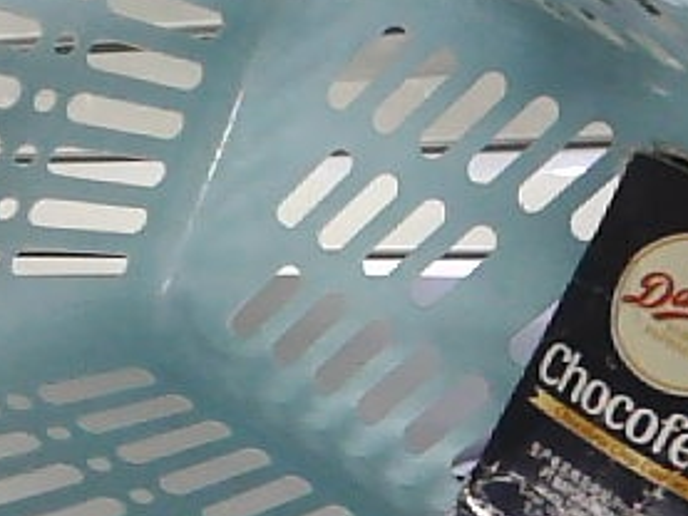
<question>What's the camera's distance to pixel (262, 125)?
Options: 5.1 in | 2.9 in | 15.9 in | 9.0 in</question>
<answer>15.9 in</answer>
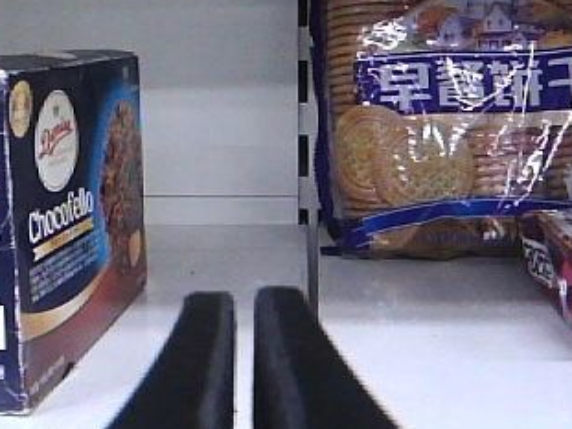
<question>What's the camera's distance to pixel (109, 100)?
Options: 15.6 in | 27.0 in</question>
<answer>15.6 in</answer>
